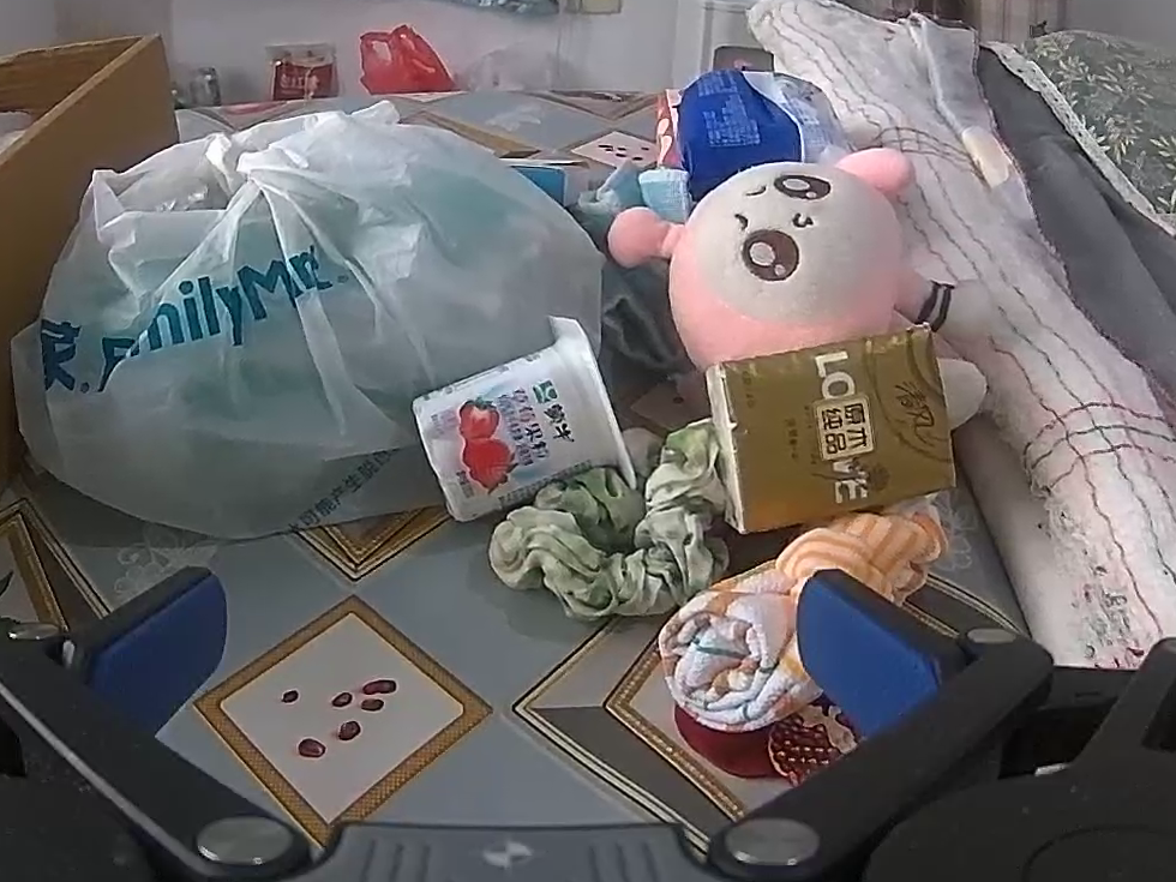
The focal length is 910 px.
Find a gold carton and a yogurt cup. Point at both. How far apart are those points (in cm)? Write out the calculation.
Gold carton: at (833, 430), depth: about 28.7 cm
Yogurt cup: at (521, 436), depth: about 32.1 cm
Gap across the image: about 10.3 cm
Depth gap = 32.1 - 28.7 = 3.4 cm
Straight-line distance = sqrt(gap across the image^2 + depth gap^2) = sqrt(10.3^2 + 3.4^2) = 10.8 cm
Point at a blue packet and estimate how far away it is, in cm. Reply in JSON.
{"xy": [737, 118], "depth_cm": 43.4}
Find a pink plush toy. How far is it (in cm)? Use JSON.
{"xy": [791, 262], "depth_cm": 31.6}
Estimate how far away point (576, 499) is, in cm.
32.0
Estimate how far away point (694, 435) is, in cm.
30.7
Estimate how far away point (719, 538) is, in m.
0.313
